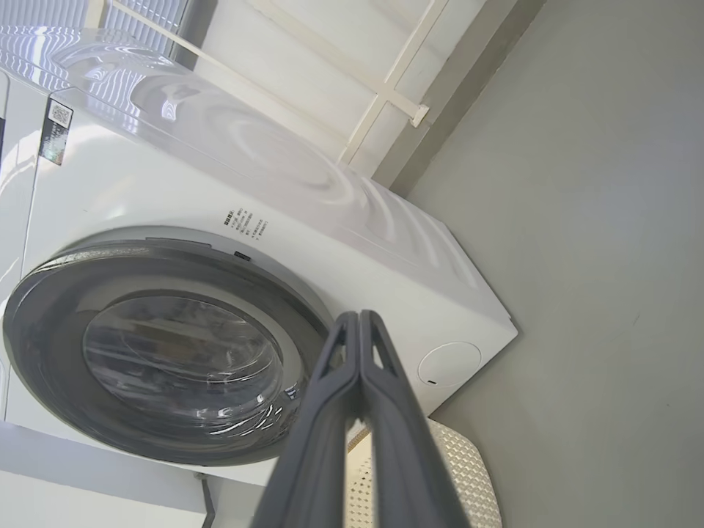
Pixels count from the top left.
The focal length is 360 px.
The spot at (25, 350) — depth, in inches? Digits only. 14.7
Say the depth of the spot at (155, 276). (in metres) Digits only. 0.361
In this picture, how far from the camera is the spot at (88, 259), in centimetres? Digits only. 33.6
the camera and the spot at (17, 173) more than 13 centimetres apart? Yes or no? yes
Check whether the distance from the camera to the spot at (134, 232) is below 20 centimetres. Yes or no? no
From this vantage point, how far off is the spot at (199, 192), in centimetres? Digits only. 35.4
